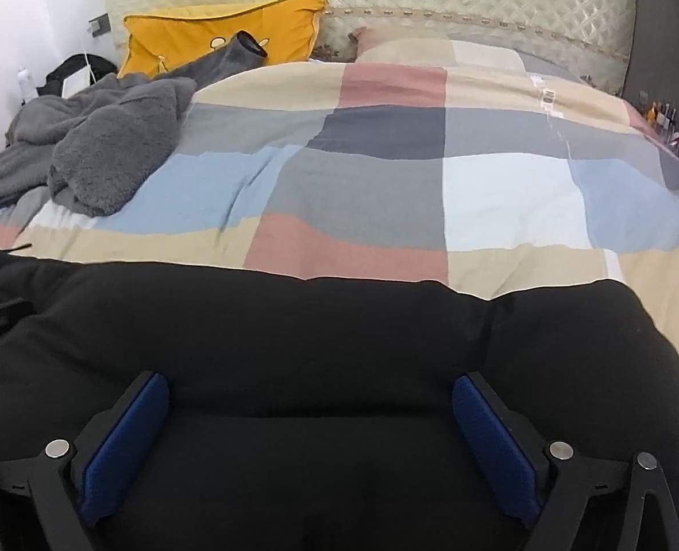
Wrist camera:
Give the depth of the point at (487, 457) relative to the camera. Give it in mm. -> Approx. 88 millimeters.
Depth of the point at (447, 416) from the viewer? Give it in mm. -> Approx. 120 millimeters.
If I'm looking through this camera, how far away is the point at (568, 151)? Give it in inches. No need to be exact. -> Approx. 16 inches.
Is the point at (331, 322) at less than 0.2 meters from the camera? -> Yes.
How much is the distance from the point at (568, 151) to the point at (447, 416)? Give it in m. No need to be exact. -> Approx. 0.47 meters.
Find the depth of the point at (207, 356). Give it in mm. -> Approx. 120 millimeters.
